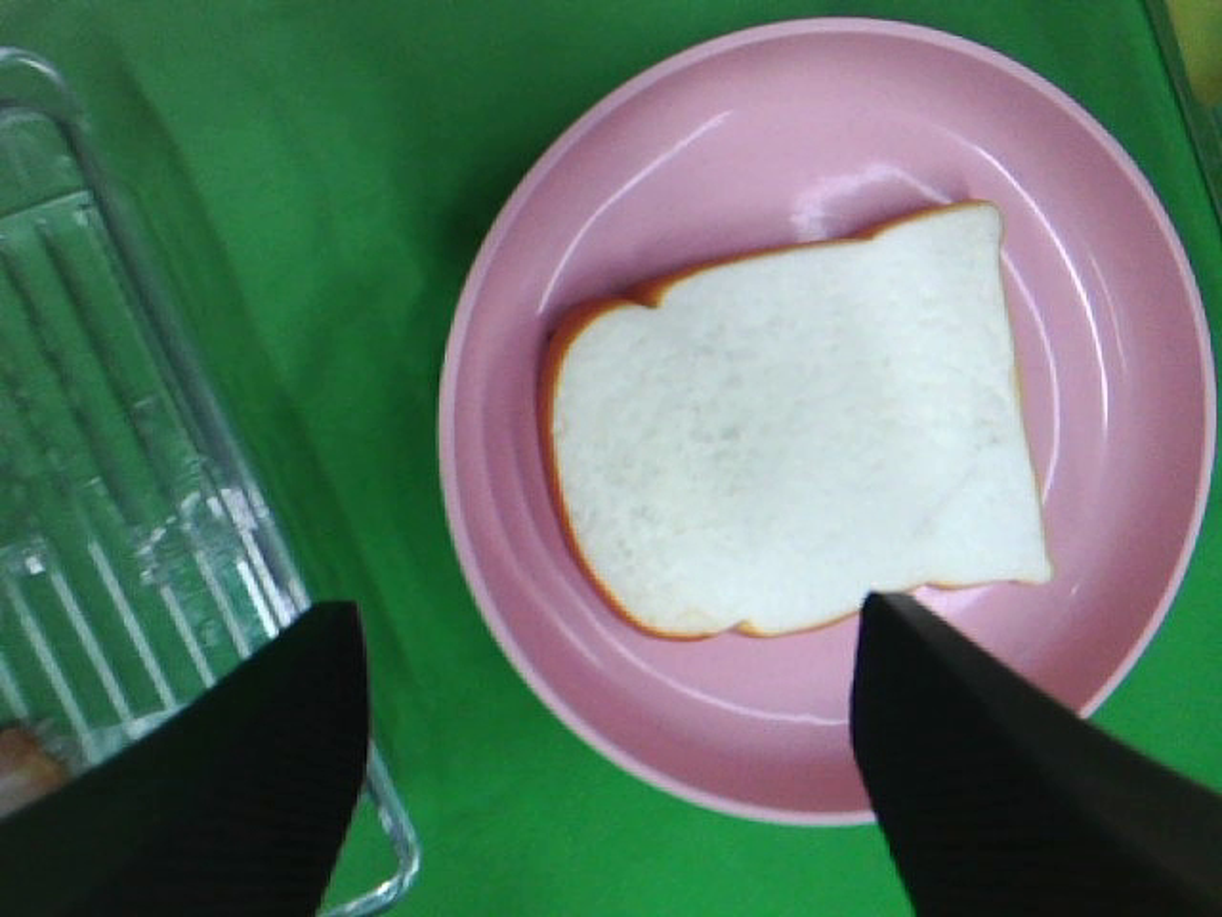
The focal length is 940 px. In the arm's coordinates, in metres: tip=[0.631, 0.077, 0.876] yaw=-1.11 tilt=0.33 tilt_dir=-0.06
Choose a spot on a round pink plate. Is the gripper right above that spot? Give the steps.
Round pink plate: at (816, 128)
Spot straight below the gripper: (515, 500)
Offset right in the image ≈ 0.080 m
Offset up in the image ≈ 0.100 m
Image right, in the arm's axes = (cos(yaw), sin(yaw)) = (cos(-1.11), sin(-1.11)) = (0.445, -0.896)
Image up, in the arm's axes = (-sin(yaw), cos(yaw)) = (0.896, 0.445)
Move = offset right × image right + offset up × image up = 0.080 × (0.445, -0.896) + 0.100 × (0.896, 0.445) = (0.125, -0.027) m
New position = tip + move = (0.631, 0.077) + (0.125, -0.027) = (0.756, 0.050) m
Length of the move = √(0.125² + (-0.027)²) = 0.128 m
Lined up (within 0.02 m)? 0.128 ≥ 0.02, so no
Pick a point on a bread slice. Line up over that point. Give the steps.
Bread slice: at (783, 428)
Spot straight below the gripper: (515, 500)
Offset right in the image ≈ 0.068 m
Offset up in the image ≈ 0.020 m
Image right, in the arm's axes = (cos(yaw), sin(yaw)) = (cos(-1.11), sin(-1.11)) = (0.445, -0.896)
Image up, in the arm's axes = (-sin(yaw), cos(yaw)) = (0.896, 0.445)
Move = offset right × image right + offset up × image up = 0.068 × (0.445, -0.896) + 0.020 × (0.896, 0.445) = (0.048, -0.052) m
New position = tip + move = (0.631, 0.077) + (0.048, -0.052) = (0.679, 0.025) m
Length of the move = √(0.048² + (-0.052)²) = 0.071 m
Lined up already (within 0.02 m)? 0.071 ≥ 0.02, so no
